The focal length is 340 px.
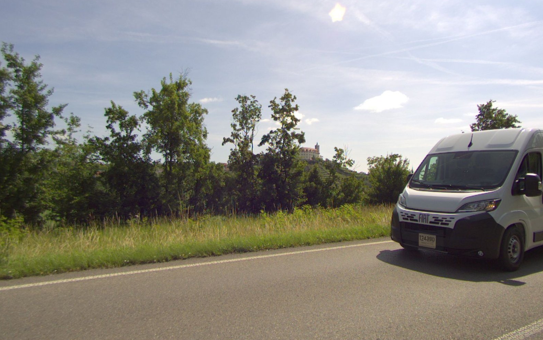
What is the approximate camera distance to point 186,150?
2099 centimetres

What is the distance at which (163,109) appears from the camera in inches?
746

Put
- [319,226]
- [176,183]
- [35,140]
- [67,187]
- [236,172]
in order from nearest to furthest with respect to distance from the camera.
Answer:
[319,226], [35,140], [67,187], [176,183], [236,172]

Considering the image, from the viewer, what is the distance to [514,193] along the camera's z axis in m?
6.43

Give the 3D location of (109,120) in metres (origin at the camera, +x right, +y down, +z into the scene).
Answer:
(-9.92, -2.92, 20.22)

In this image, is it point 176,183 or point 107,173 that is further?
point 176,183

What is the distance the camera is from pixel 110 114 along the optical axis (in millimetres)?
20669

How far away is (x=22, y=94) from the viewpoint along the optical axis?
14.7 metres

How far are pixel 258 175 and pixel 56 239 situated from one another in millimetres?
16010

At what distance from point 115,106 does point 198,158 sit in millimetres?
6445

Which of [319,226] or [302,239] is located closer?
[302,239]

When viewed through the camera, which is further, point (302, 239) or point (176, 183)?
point (176, 183)

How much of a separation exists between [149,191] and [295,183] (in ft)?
38.1

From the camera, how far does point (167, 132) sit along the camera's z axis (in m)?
20.1

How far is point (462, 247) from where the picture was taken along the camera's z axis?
7337mm

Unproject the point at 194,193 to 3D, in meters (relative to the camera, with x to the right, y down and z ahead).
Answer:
(-5.29, 1.51, 22.89)

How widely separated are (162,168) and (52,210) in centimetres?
627

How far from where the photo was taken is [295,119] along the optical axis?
25935 millimetres

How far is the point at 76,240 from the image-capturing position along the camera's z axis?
11.9 meters

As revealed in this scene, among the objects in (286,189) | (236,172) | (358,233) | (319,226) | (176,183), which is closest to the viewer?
(358,233)

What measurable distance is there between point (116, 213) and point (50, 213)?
11.4 ft

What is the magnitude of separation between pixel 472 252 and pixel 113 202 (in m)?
17.4

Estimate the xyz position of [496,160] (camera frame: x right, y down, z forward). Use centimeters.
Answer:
(485, -20, 762)
